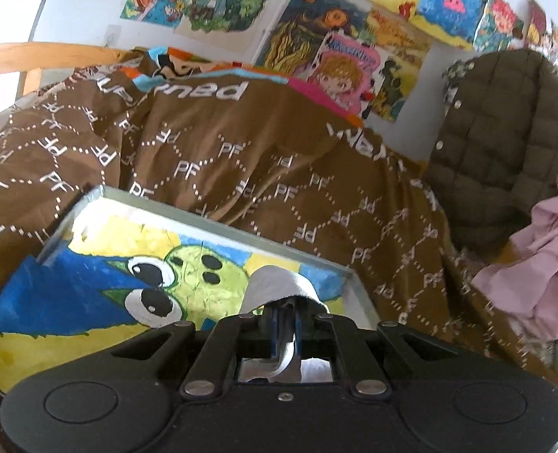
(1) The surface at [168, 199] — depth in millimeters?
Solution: 365
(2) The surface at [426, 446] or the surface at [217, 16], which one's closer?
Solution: surface at [426, 446]
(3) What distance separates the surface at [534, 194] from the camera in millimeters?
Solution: 465
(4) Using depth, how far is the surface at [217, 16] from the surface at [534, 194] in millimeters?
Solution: 1045
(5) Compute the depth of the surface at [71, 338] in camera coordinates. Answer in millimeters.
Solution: 172
